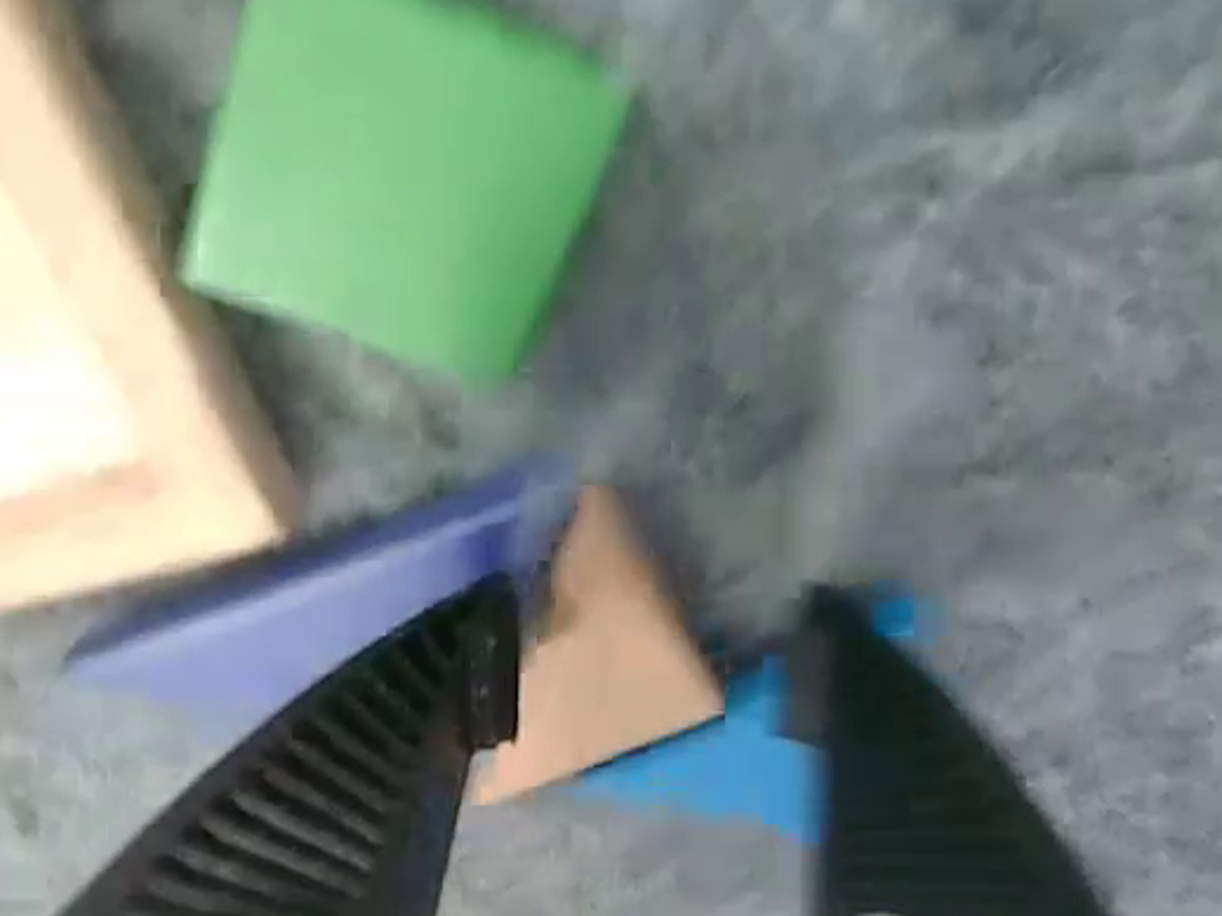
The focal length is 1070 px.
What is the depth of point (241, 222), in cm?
10.7
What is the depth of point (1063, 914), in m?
0.080
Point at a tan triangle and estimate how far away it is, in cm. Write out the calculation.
Pixel: (618, 681)
Edge pixels: (540, 644), (719, 710)
Span in pixels = sqrt((719 - 540)**2 + (710 - 644)**2) = 191 px
Physical span ~ 2.3 cm
Depth = focal length * physical span / span in pixels = 1070 * 2.3 / 191 = 12.9 cm
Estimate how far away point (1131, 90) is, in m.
0.104
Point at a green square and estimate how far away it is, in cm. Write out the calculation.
Pixel: (410, 151)
Edge pixels: (225, 101), (582, 220)
Span in pixels = sqrt((582 - 225)**2 + (220 - 101)**2) = 376 px
Physical span ~ 3.6 cm
Depth = focal length * physical span / span in pixels = 1070 * 3.6 / 376 = 10.2 cm
